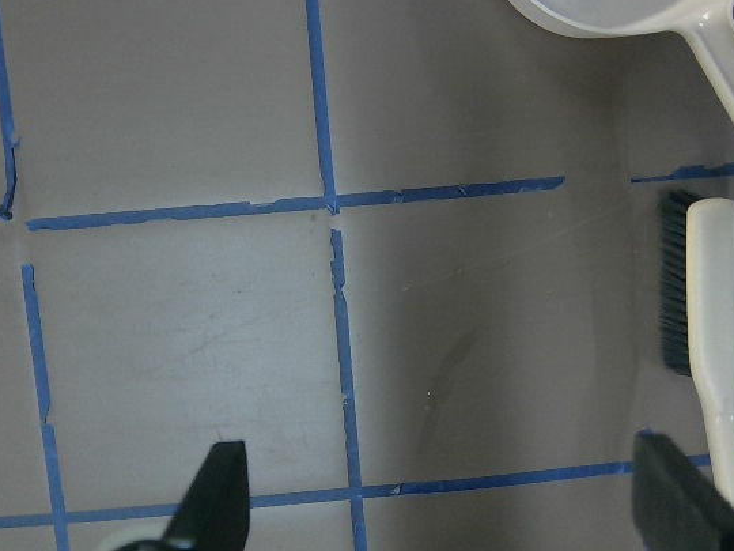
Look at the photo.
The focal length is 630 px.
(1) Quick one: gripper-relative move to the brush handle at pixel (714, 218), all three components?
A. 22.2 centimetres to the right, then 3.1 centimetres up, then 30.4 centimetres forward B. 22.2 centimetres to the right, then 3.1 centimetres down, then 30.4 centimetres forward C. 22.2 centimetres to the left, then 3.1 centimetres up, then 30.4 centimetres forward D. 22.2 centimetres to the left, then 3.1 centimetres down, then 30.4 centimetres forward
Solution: A
